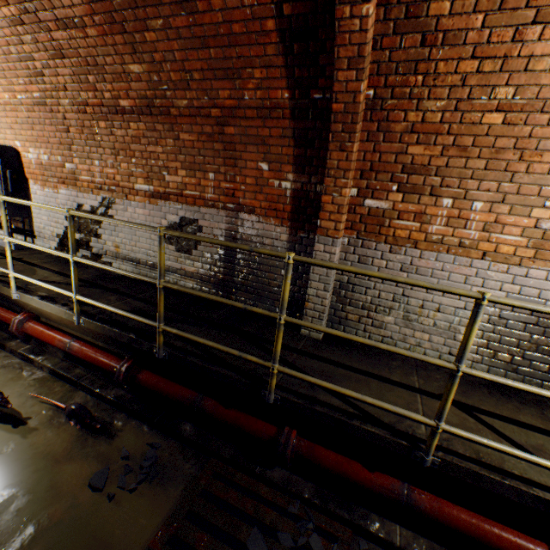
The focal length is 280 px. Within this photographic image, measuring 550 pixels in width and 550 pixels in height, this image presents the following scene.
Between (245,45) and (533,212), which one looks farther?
(245,45)

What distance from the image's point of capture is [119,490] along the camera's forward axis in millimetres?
2418

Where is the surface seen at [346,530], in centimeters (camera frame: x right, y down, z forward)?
(60, 214, 230)

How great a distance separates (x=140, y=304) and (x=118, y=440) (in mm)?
1611

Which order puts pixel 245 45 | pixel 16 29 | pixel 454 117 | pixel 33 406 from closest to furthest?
pixel 454 117 < pixel 245 45 < pixel 33 406 < pixel 16 29

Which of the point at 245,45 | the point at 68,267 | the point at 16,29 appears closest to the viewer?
the point at 245,45

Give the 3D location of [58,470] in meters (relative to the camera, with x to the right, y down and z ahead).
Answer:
(-1.98, 1.79, 2.51)

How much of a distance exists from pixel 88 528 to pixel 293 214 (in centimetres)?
345

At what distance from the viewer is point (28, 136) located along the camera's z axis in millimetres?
4875

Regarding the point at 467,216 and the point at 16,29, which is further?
the point at 16,29

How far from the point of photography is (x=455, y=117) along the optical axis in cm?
247

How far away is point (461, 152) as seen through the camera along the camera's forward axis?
2.58 meters

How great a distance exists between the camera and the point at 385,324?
130 inches

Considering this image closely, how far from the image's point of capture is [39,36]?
353 cm

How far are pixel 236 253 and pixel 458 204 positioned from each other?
2657 mm

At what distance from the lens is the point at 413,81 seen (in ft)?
7.99

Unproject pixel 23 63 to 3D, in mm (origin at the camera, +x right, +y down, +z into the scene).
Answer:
(-3629, -3059, 3971)

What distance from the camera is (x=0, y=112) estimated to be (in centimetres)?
488

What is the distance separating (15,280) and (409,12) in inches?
204

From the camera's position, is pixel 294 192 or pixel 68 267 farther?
pixel 68 267

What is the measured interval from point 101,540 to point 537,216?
4524 mm

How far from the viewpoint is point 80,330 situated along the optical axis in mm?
3574

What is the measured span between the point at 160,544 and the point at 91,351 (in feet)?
7.34
